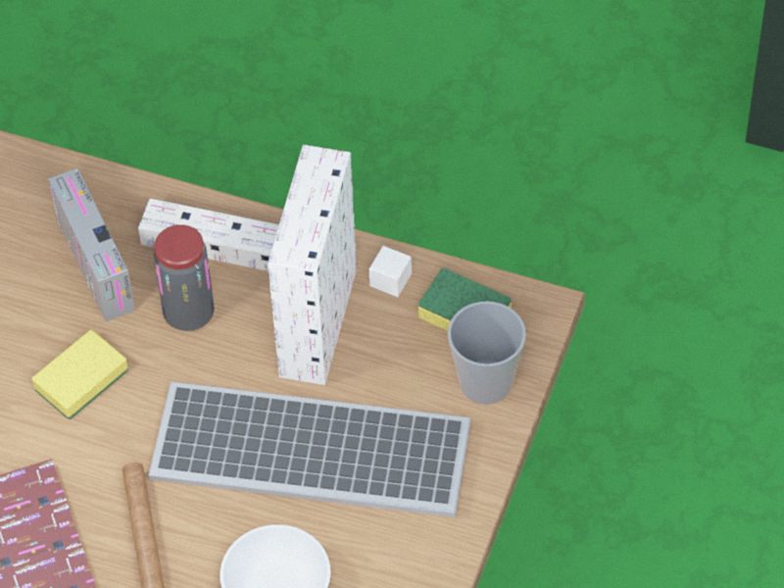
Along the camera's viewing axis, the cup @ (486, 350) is 3.24 m out.
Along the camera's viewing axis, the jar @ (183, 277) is 3.19 m out.
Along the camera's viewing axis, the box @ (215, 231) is 3.33 m out.
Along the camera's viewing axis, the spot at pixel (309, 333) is 3.16 m out.
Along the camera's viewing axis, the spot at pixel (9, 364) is 3.27 m out.
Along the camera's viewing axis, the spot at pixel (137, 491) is 3.14 m out.
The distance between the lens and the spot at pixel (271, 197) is 4.39 m.
